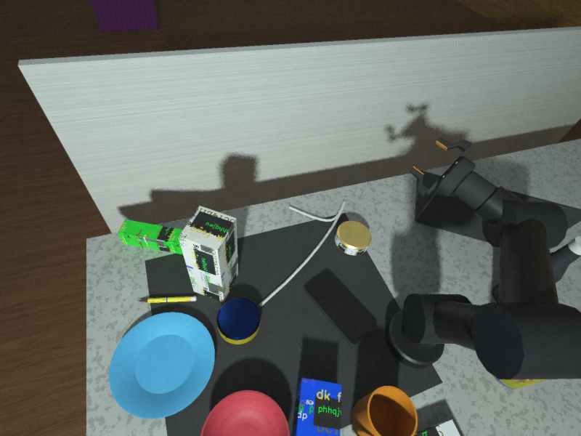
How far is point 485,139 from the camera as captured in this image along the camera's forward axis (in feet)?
4.478

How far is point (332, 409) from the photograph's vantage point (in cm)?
53.5

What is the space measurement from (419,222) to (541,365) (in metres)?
0.556

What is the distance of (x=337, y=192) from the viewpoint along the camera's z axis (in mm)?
922

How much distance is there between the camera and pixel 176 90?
754 millimetres

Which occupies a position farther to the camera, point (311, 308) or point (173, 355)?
point (311, 308)

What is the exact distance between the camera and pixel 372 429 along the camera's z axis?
0.503 meters

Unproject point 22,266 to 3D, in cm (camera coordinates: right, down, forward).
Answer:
(-107.0, 19.3, 131.8)

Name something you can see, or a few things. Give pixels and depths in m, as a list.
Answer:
- can (238, 320): 0.639 m
- box (210, 252): 0.542 m
- pen (169, 299): 0.676 m

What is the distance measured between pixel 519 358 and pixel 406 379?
1.089ft

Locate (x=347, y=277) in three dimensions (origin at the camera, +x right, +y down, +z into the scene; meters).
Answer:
(0.132, 0.137, 0.762)

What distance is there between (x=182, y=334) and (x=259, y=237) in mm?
277

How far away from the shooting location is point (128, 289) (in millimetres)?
689

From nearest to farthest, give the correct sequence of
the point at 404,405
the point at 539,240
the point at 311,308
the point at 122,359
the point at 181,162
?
the point at 539,240 → the point at 404,405 → the point at 122,359 → the point at 311,308 → the point at 181,162

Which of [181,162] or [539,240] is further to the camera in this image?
[181,162]

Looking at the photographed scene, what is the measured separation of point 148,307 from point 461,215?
748mm

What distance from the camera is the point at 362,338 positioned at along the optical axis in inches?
26.41

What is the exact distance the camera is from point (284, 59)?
78.5cm
